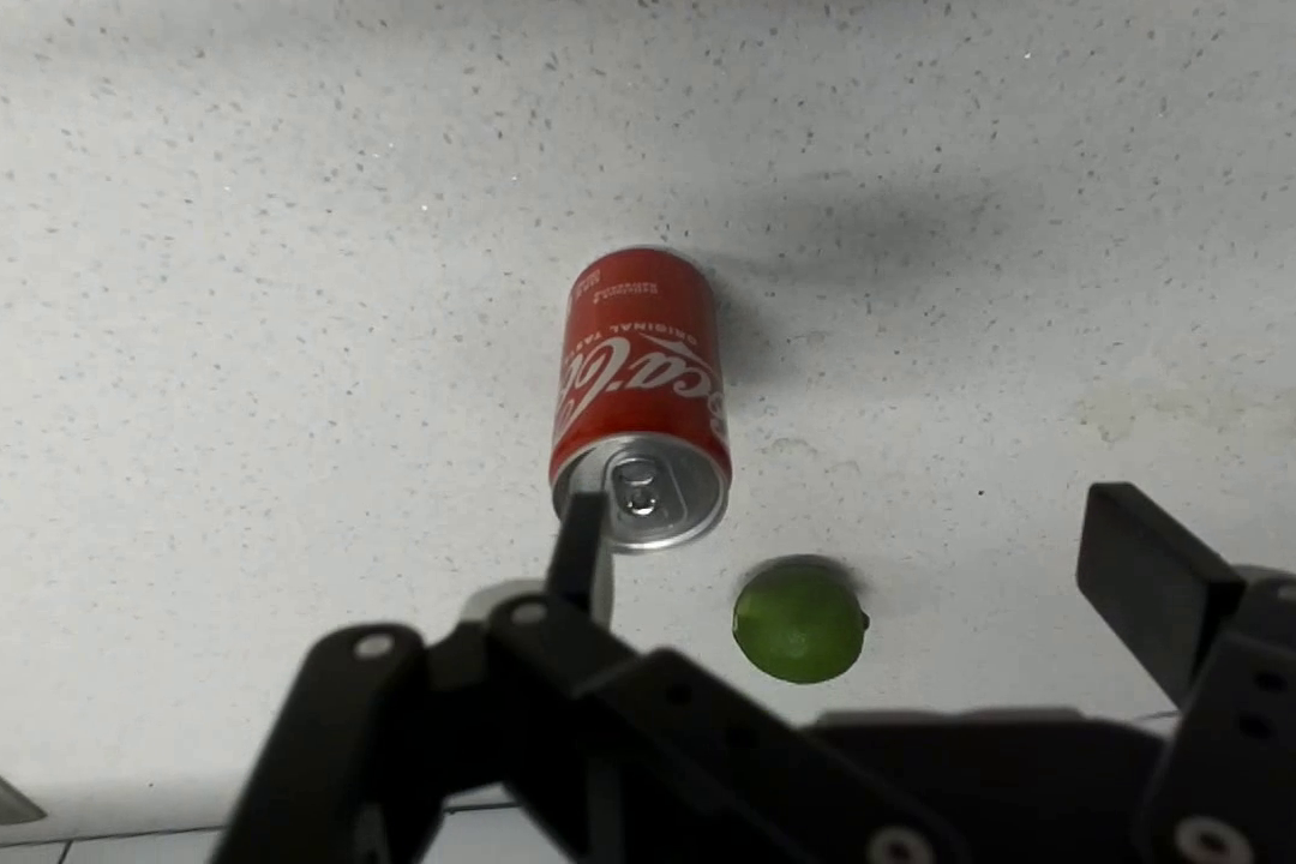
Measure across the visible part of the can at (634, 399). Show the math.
Physical size ≈ 5.3 cm
Endpoints: (558, 399), (724, 399)
Size in pixels = 724 - 558 = 166 px
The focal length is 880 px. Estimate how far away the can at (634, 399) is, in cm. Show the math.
Distance from the camera = focal length × physical size / size in pixels = 880 × 5.3 / 166 = 28.1 cm
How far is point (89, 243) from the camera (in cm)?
31.6
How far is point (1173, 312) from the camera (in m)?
0.346
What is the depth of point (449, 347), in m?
0.351
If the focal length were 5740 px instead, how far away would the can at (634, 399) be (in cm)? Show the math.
Distance from the camera = focal length × physical size / size in pixels = 5740 × 5.3 / 166 = 183.3 cm
